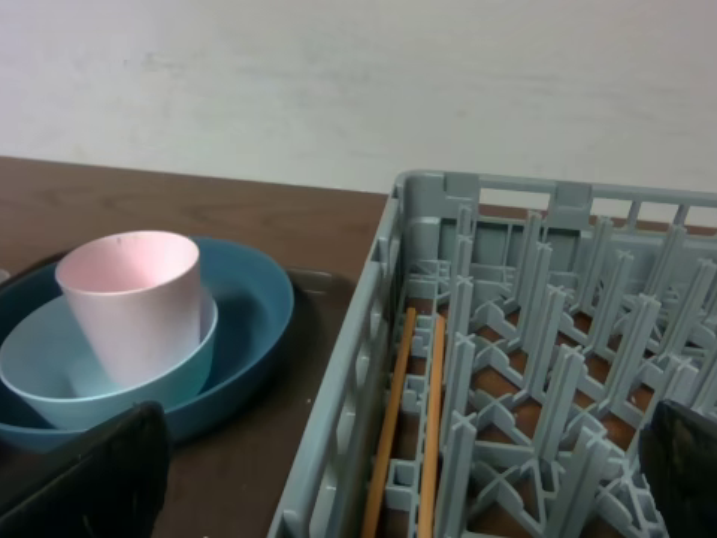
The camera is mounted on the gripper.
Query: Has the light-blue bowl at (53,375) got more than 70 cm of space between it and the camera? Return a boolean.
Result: False
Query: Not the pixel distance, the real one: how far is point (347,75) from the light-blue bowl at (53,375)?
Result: 42.0 cm.
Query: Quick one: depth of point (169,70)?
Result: 61.1 cm.
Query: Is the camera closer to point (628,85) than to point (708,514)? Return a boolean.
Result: False
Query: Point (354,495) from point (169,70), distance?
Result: 56.6 cm.
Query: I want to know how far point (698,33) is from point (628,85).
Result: 7.7 cm.
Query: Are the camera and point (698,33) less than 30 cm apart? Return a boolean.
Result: False
